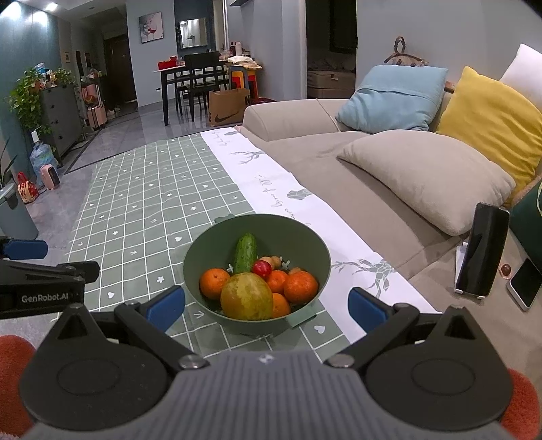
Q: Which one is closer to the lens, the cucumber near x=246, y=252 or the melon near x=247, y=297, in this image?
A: melon
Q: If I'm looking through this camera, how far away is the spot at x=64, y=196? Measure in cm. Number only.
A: 155.4
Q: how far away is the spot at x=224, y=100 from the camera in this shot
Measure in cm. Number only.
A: 236.9
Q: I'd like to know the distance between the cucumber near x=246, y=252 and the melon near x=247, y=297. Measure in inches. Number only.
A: 4.5
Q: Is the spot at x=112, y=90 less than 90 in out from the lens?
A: no
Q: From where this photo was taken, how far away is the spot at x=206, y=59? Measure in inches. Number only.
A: 94.7
